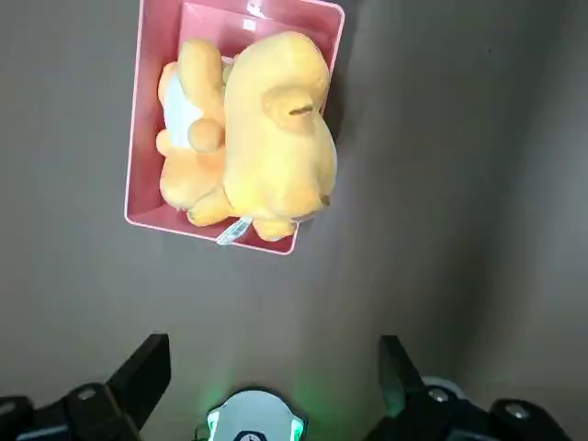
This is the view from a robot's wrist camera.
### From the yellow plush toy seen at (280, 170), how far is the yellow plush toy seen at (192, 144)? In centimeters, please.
13.7

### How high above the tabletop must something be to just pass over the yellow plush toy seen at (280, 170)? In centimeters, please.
23.6

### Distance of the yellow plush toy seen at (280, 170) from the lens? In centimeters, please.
34.5

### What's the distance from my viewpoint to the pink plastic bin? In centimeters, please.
51.2

